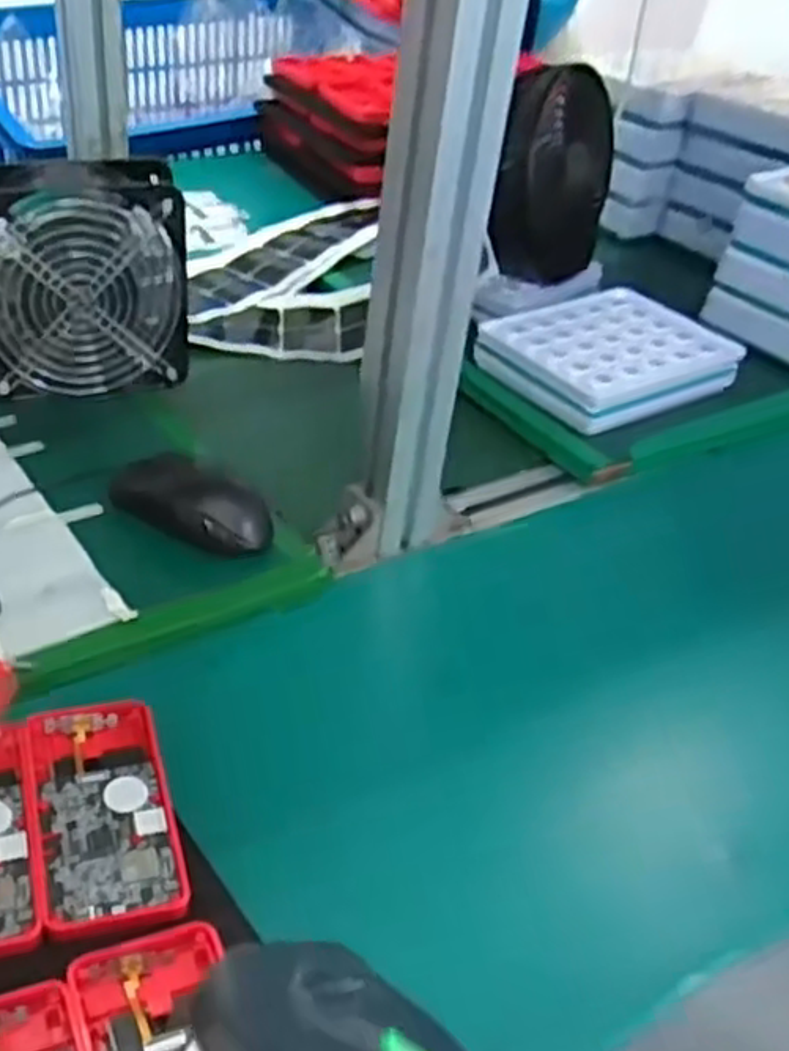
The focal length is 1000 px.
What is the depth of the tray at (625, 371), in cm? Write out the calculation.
Opposite edges: (473, 357), (745, 349)
True size: about 21.1 cm
Size in pixels = sqrt((745 - 473)^2 + (357 - 349)^2) = 272 px
Depth = focal length * true size / size in pixels = 1000 * 21.1 / 272 = 77.6 cm
